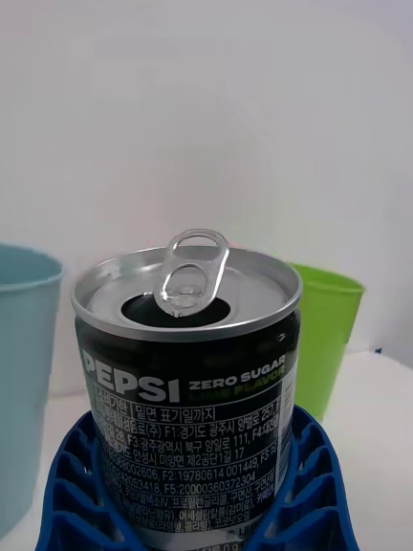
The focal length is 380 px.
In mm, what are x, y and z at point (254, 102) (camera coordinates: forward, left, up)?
(535, -68, 243)

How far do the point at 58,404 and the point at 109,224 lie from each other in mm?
250

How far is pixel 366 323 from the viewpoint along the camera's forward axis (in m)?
0.866

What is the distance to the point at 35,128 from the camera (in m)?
0.408

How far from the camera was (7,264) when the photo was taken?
36.2 cm

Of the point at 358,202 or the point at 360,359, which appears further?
the point at 360,359

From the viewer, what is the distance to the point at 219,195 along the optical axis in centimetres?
54.9

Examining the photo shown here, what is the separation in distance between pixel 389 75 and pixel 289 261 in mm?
361

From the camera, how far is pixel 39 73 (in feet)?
1.306

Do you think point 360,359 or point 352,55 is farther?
point 360,359

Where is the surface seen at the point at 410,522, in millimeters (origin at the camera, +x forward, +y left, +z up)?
(401, -221, -268)

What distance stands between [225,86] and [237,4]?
0.099 metres

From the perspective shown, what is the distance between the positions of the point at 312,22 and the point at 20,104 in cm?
42.2

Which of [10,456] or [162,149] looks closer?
[10,456]

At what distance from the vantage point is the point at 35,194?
1.395ft

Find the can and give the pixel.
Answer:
(188, 398)

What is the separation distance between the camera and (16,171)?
0.410 meters

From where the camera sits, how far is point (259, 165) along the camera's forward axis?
0.570 meters
